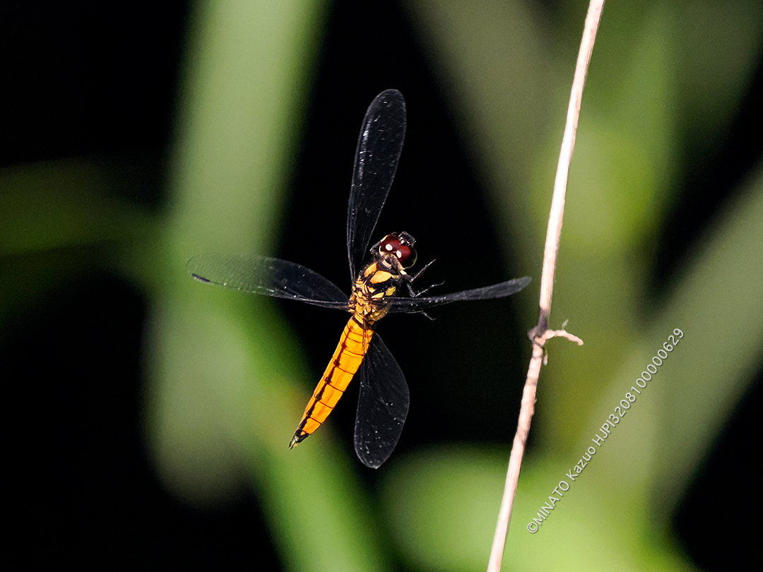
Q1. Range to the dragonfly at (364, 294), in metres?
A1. about 0.096 m

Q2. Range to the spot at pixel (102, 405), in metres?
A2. about 0.107 m

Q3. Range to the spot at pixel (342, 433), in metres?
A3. about 0.105 m

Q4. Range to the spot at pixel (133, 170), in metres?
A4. about 0.101 m

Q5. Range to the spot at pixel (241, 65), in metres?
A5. about 0.087 m

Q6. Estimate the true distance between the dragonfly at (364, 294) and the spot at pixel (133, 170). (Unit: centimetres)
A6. about 4.1 cm

